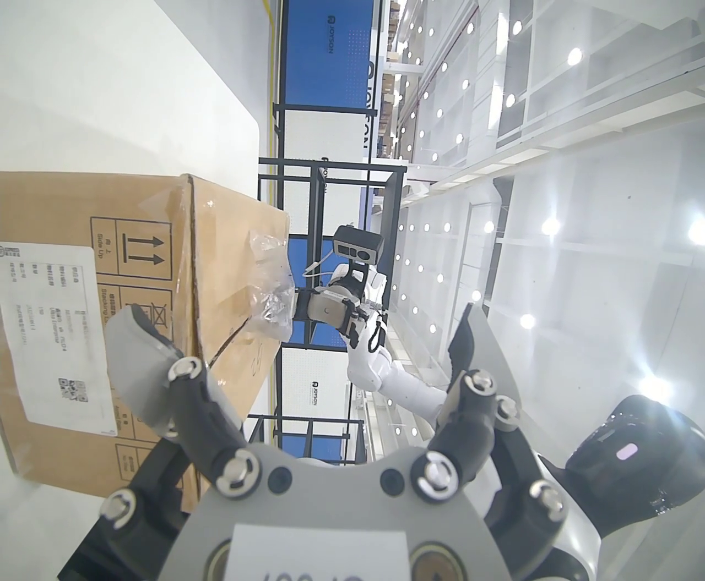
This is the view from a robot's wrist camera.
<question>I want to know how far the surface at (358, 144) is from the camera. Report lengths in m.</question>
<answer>2.972 m</answer>
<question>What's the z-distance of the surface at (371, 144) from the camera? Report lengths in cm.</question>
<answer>304.1 cm</answer>
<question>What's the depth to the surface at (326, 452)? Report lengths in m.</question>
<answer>3.359 m</answer>
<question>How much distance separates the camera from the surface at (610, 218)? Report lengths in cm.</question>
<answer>354.8 cm</answer>
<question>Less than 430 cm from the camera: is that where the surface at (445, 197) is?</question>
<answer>nope</answer>
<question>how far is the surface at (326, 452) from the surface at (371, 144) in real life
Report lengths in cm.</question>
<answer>384.8 cm</answer>
